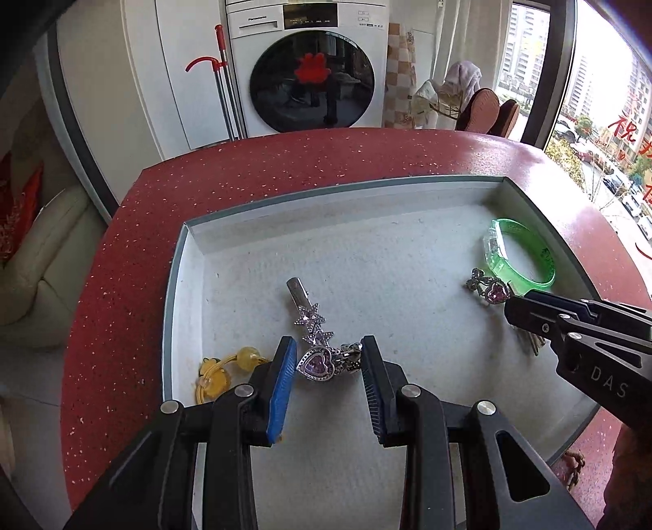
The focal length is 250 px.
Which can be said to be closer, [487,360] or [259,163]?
[487,360]

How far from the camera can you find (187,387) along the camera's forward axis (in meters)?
0.109

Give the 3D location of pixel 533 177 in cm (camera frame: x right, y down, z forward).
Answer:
(31.1, -15.4, 26.4)

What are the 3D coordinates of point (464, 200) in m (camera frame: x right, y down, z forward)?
(0.124, -0.072, 0.199)

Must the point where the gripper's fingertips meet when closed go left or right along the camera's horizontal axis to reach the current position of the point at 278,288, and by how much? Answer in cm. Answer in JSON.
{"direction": "left", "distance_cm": 3.2}

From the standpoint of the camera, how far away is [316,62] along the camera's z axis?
0.679 m

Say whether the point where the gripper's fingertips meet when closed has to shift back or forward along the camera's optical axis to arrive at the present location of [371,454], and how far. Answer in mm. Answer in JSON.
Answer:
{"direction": "back", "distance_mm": 28}

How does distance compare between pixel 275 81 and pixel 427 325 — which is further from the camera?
pixel 275 81

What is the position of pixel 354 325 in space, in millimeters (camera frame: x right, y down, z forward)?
(15, 27, 143)

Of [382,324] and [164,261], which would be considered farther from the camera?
[164,261]

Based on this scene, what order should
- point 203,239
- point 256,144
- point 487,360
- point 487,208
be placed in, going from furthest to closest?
point 256,144
point 487,208
point 203,239
point 487,360

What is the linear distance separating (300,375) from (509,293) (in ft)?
0.475

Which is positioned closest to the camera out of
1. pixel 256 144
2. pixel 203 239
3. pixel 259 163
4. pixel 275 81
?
pixel 203 239

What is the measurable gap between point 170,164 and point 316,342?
33.8 centimetres

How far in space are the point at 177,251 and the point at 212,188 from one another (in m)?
0.130

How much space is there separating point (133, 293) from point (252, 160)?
7.78 inches

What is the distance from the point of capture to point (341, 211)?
7.13 inches

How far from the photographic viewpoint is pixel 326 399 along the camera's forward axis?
0.393 feet

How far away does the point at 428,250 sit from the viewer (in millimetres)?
174

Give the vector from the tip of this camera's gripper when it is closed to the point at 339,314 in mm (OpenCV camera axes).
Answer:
(7, -14, 17)

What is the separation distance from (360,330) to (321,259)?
0.186 feet

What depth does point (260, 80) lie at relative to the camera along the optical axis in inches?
27.69

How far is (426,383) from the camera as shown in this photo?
0.122 m

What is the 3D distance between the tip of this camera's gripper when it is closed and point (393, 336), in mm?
38

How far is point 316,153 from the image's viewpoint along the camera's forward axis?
0.876 ft

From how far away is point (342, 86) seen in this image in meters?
0.786
